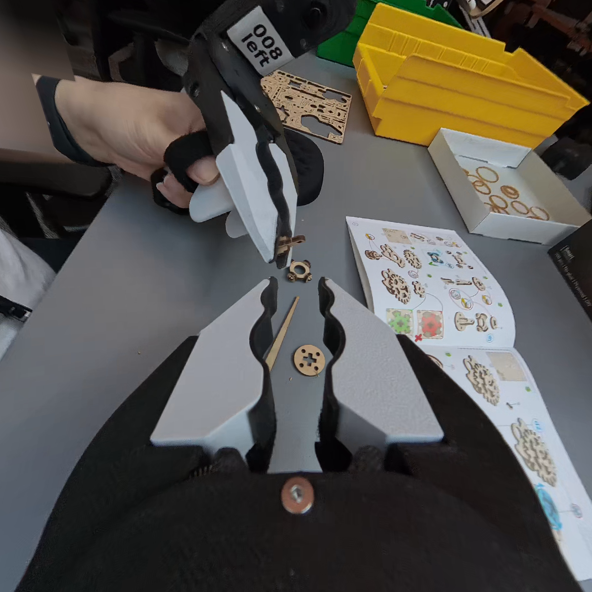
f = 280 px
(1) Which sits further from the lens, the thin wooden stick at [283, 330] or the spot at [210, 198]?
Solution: The more distant is the thin wooden stick at [283, 330].
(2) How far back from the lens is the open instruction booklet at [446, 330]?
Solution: Looks like 23.7 cm.
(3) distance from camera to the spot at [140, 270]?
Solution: The camera is 22.2 cm from the spot at [140, 270].
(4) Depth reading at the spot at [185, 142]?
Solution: 16.7 cm from the camera.
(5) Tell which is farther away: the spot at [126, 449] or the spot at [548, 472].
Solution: The spot at [548, 472], it's more distant.
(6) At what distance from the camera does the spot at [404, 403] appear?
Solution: Estimated at 7.0 cm.
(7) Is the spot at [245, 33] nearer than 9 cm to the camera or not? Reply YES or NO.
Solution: NO.
